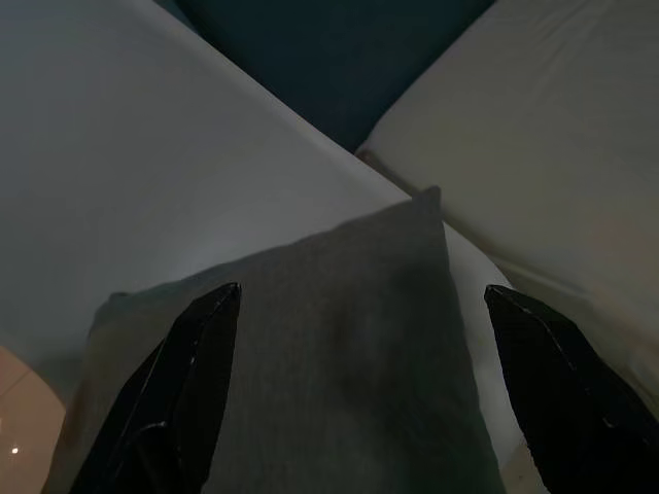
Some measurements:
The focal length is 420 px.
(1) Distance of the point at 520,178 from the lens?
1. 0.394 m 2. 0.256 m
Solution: 1.
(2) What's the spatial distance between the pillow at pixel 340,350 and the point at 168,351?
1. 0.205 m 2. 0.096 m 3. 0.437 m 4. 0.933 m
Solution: 1.
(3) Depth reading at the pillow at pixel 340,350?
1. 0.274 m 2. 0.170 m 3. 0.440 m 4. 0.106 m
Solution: 1.
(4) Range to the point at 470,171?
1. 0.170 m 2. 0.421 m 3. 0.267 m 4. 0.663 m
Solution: 2.
